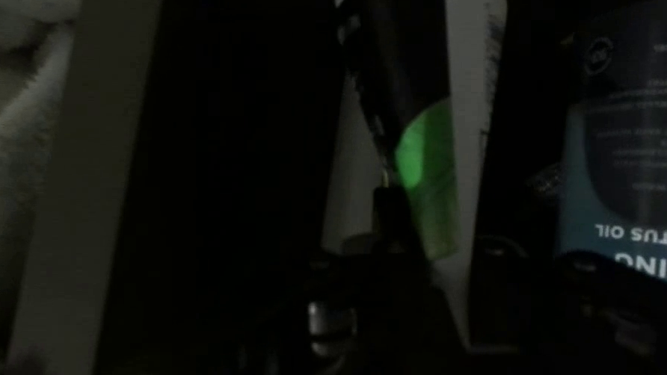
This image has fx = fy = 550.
Between the spot at <108, 174> and the spot at <139, 116>, what's the distance in metres? Format: JSON -> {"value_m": 0.015}
Would you say the spot at <48, 324> or the spot at <407, 81> is farther from the camera? Format: JSON -> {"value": "spot at <407, 81>"}
How far is the spot at <117, 361> from where the picture was taken in metres? Format: JSON -> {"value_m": 0.124}
How far is the spot at <626, 177> away from the spot at <407, 81> in metres? Format: JSON -> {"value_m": 0.062}
Pick the nearer of the spot at <626, 177> and the spot at <78, 225>. Format: JSON -> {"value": "spot at <78, 225>"}
Looking at this photo, what's the depth of the spot at <108, 174> in metres? Format: JSON -> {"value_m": 0.120}
